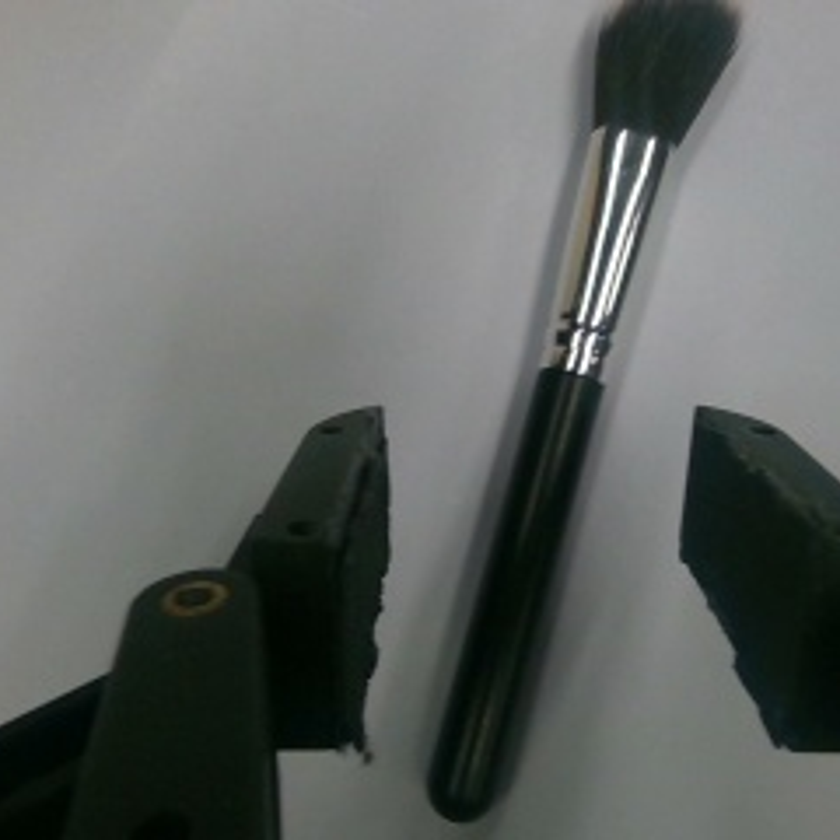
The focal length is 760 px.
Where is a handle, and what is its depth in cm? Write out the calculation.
Pixel: (484, 701)
Edges: (481, 589), (542, 604)
Size in the image = sqrt((542 - 481)**2 + (604 - 589)**2) = 63 px
Physical size ~ 1.1 cm
Distance = focal length * physical size / size in the image = 760 * 1.1 / 63 = 13.3 cm
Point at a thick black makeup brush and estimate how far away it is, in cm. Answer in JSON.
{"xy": [666, 43], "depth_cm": 13.4}
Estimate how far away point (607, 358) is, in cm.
14.2
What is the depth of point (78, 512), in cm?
14.0
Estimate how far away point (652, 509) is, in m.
0.138
